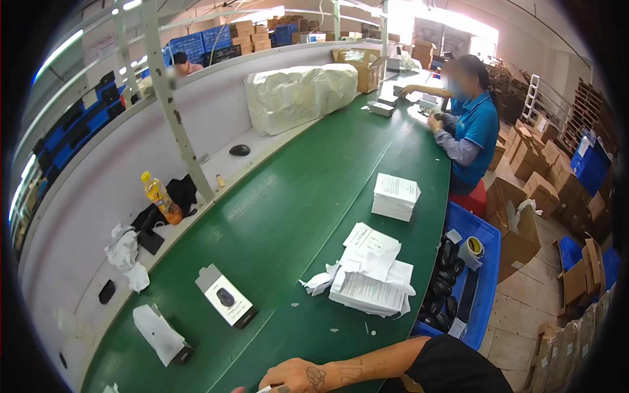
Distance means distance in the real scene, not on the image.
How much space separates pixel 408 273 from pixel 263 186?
0.529 meters

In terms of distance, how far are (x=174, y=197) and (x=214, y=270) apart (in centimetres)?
35.9

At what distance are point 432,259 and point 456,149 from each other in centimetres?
57.9

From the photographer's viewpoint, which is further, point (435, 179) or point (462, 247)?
point (462, 247)

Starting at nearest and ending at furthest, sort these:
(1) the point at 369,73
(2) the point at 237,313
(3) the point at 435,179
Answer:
(2) the point at 237,313 < (3) the point at 435,179 < (1) the point at 369,73

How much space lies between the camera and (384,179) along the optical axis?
572 millimetres

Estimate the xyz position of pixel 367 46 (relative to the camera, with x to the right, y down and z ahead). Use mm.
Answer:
(477, -1573, 1487)

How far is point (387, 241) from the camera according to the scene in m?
0.507

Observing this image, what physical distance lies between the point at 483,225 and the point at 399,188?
723 mm

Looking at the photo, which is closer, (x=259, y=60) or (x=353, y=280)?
(x=353, y=280)

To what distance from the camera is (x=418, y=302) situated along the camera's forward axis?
40.3 cm

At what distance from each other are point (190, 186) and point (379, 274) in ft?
2.347

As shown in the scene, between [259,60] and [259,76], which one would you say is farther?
[259,60]

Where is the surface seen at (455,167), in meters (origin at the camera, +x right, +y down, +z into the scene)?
(0.739, -0.206, 0.895)

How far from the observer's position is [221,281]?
1.344ft

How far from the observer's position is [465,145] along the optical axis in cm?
69.8

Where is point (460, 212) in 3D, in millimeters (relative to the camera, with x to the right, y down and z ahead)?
(747, 37, 868)

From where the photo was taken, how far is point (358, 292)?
36.7 centimetres

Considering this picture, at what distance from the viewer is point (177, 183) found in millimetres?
653

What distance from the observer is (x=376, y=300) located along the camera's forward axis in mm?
353

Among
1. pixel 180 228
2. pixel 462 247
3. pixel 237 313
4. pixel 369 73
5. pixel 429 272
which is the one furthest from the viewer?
pixel 369 73

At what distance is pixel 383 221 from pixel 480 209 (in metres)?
0.949

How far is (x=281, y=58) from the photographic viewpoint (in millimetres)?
923
